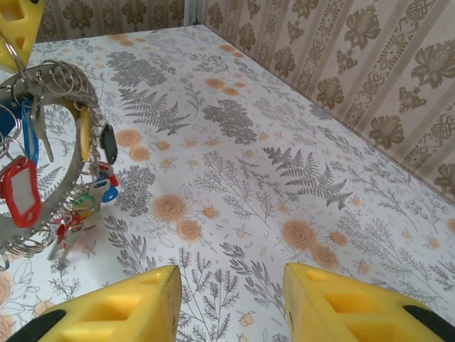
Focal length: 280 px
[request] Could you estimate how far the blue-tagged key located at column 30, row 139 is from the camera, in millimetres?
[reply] 165 mm
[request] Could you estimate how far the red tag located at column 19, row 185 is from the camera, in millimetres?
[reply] 161 mm
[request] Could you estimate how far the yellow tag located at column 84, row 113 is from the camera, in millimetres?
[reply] 207 mm
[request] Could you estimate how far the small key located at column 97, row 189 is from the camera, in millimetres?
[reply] 273 mm
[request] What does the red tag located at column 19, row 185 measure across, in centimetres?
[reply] 1.9 cm
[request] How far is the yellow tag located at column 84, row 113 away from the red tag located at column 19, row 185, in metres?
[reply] 0.071 m
